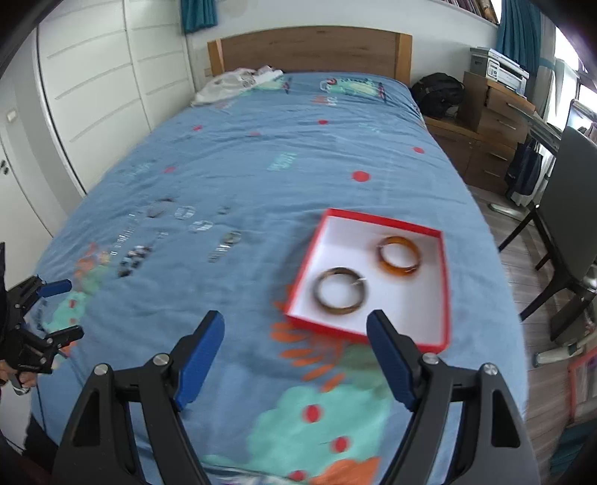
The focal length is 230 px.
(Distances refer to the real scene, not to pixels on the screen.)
* **direct distance the spot at (310, 212)–the spot at (412, 152):** 443 mm.
* **the spot at (412, 152) range from camera:** 593 mm.
* **measured depth of the spot at (190, 153):** 649 mm.
* **line length the spot at (129, 150) to the spot at (431, 376):** 1714 mm.
* **sensor-to-spot at (431, 376) distance:** 60 mm.
* **extra depth of the spot at (204, 158) over the spot at (453, 312):** 343 mm.
